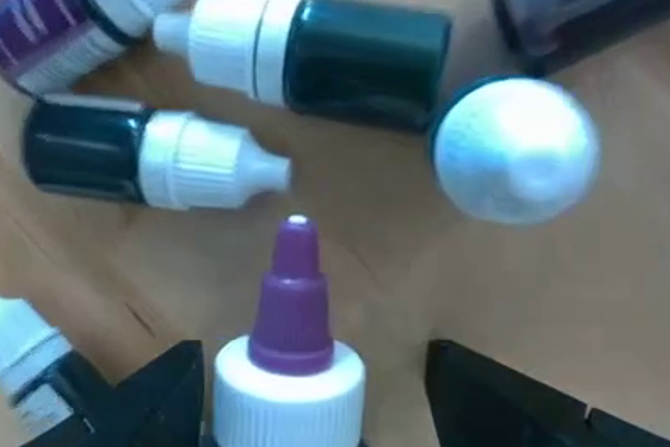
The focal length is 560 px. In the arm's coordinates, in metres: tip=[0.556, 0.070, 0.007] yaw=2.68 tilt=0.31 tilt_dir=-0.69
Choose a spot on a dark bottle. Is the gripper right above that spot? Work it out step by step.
Dark bottle: at (332, 56)
Going straight down, the gripper lands at: (328, 372)
Offset right in the picture: about 0.001 m
Offset up in the picture: about 0.058 m
Picture right, in the arm's axes = (cos(yaw), sin(yaw)) = (cos(2.68), sin(2.68)) = (-0.895, 0.445)
Picture up, in the arm's axes = (-sin(yaw), cos(yaw)) = (-0.445, -0.895)
Move = offset right * picture right + offset up * picture up = 0.001 * (-0.895, 0.445) + 0.058 * (-0.445, -0.895) = (-0.027, -0.051) m
New position = tip + move = (0.556, 0.070) + (-0.027, -0.051) = (0.529, 0.019) m
Length of the move = sqrt((-0.027)^2 + (-0.051)^2) = 0.058 m
Lined up (within 0.02 m)? 0.058 >= 0.02, so no
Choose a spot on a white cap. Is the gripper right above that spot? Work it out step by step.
White cap: at (206, 167)
Going straight down, the gripper lands at: (328, 372)
Offset right in the picture: about -0.020 m
Offset up in the picture: about 0.040 m
Picture right, in the arm's axes = (cos(yaw), sin(yaw)) = (cos(2.68), sin(2.68)) = (-0.895, 0.445)
Picture up, in the arm's axes = (-sin(yaw), cos(yaw)) = (-0.445, -0.895)
Move = offset right * picture right + offset up * picture up = -0.020 * (-0.895, 0.445) + 0.040 * (-0.445, -0.895) = (0.000, -0.045) m
New position = tip + move = (0.556, 0.070) + (0.000, -0.045) = (0.556, 0.025) m
Length of the move = sqrt(0.000^2 + (-0.045)^2) = 0.045 m
Lined up (within 0.02 m)? 0.045 >= 0.02, so no
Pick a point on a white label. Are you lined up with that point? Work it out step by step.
White label: at (94, 48)
Going straight down, the gripper lands at: (328, 372)
Offset right in the picture: about -0.042 m
Offset up in the picture: about 0.060 m
Picture right, in the arm's axes = (cos(yaw), sin(yaw)) = (cos(2.68), sin(2.68)) = (-0.895, 0.445)
Picture up, in the arm's axes = (-sin(yaw), cos(yaw)) = (-0.445, -0.895)
Move = offset right * picture right + offset up * picture up = -0.042 * (-0.895, 0.445) + 0.060 * (-0.445, -0.895) = (0.011, -0.072) m
New position = tip + move = (0.556, 0.070) + (0.011, -0.072) = (0.567, -0.002) m
Length of the move = sqrt(0.011^2 + (-0.072)^2) = 0.073 m
Lined up (within 0.02 m)? 0.073 >= 0.02, so no
